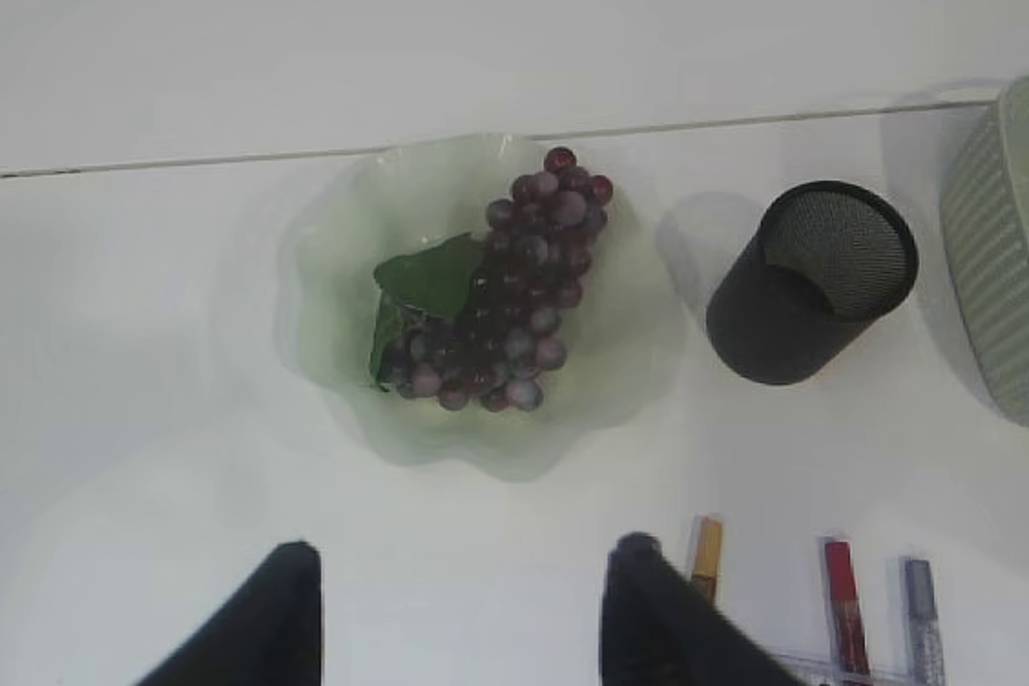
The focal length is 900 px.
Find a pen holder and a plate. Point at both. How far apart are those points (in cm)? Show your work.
Pen holder: pixel (810, 281), depth ≈ 57.2 cm
Plate: pixel (316, 303), depth ≈ 52.1 cm
Difference in the image plane ≈ 30.7 cm
Depth difference = 57.2 − 52.1 = 5.1 cm
Total distance = √(difference in the image plane² + depth difference²) = √(30.7² + 5.1²) = 31.1 cm
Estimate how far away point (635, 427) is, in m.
0.545
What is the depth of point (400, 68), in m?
0.638
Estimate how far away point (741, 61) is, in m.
0.644
